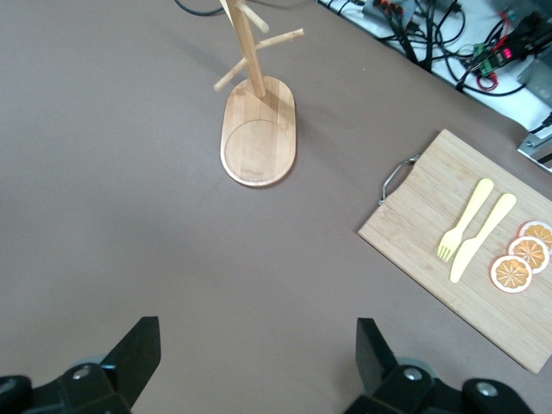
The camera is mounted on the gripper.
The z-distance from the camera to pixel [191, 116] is 64.2 centimeters.
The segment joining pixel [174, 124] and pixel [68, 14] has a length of 37.5 centimeters.
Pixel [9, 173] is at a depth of 65.2 centimeters.
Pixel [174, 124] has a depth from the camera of 64.2 centimeters.
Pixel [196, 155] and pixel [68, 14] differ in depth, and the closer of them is pixel [196, 155].
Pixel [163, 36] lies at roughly 68.8 centimeters from the camera.
